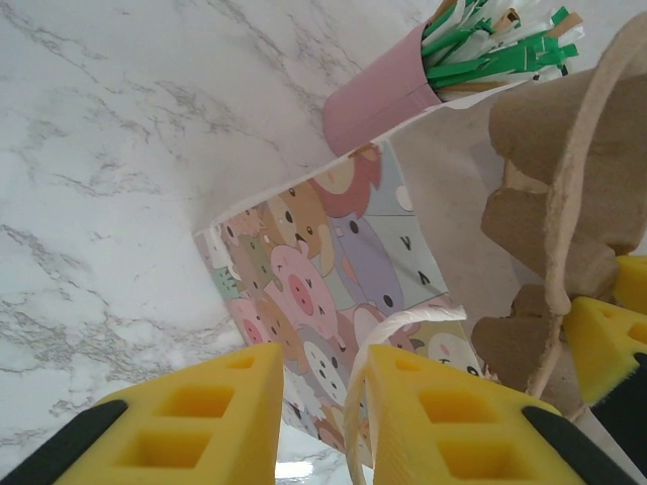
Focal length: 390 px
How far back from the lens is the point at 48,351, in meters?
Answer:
0.297 m
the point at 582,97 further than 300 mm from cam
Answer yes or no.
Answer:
no
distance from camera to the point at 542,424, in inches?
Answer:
2.3 in
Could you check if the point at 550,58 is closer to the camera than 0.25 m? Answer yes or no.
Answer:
no
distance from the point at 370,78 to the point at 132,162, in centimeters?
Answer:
23.8 cm
